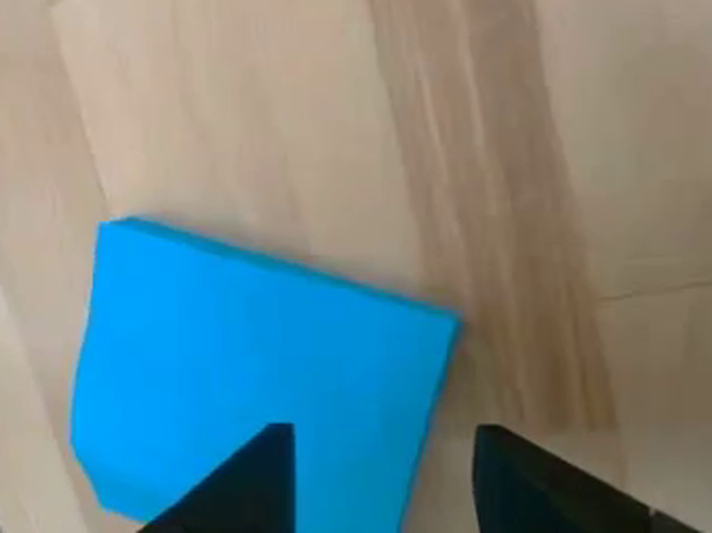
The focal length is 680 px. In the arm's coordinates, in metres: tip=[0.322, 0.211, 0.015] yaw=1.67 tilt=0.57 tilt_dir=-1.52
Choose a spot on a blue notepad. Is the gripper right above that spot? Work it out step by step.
Blue notepad: at (239, 342)
Spot straight below the gripper: (406, 425)
Error right in the image ≈ -0.035 m
Error up in the image ≈ 0.009 m
Image right, in the arm's axes = (cos(yaw), sin(yaw)) = (cos(1.67), sin(1.67)) = (-0.099, 0.995)
Image up, in the arm's axes = (-sin(yaw), cos(yaw)) = (-0.995, -0.099)
Move = error right × image right + error up × image up = -0.035 × (-0.099, 0.995) + 0.009 × (-0.995, -0.099) = (-0.005, -0.036) m
Goal = tip + move = (0.322, 0.211) + (-0.005, -0.036) = (0.317, 0.175) m
Distance to move = √((-0.005)² + (-0.036)²) = 0.036 m
Lined up (within 0.02 m)? 0.036 ≥ 0.02, so no
